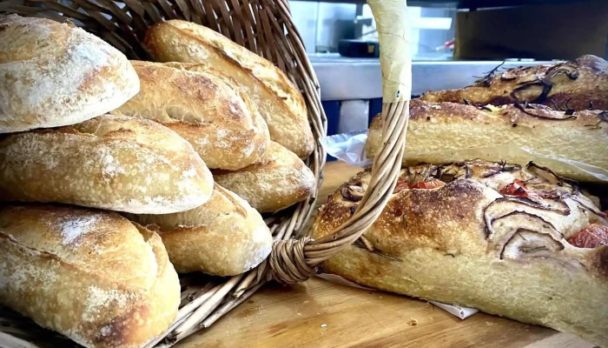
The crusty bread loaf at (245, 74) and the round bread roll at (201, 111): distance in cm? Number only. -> 10.3
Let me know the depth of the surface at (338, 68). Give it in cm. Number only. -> 119.9
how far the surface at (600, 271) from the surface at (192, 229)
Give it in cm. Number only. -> 33.3
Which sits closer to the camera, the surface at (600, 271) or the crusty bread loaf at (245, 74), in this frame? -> surface at (600, 271)
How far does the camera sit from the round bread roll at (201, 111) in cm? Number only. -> 76.1
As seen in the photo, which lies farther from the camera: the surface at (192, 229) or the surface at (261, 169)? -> surface at (261, 169)
